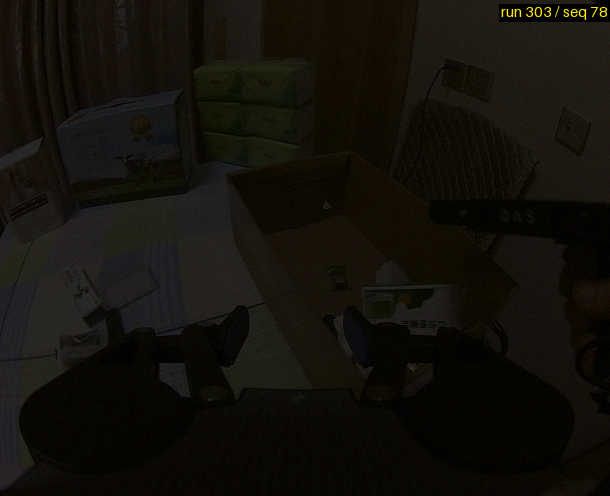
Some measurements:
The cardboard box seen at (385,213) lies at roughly 422 mm from the camera.
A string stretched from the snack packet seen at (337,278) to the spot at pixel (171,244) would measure 279 mm.
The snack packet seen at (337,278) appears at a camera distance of 402 mm.
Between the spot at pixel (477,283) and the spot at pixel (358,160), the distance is 263 mm.
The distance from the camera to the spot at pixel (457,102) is 657 mm.
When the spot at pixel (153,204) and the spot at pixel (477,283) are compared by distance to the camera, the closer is the spot at pixel (477,283).
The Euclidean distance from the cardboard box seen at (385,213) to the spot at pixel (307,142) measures 287 mm.
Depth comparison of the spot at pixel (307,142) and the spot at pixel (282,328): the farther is the spot at pixel (307,142).
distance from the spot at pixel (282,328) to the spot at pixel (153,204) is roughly 390 mm
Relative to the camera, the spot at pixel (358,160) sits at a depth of 440 mm.
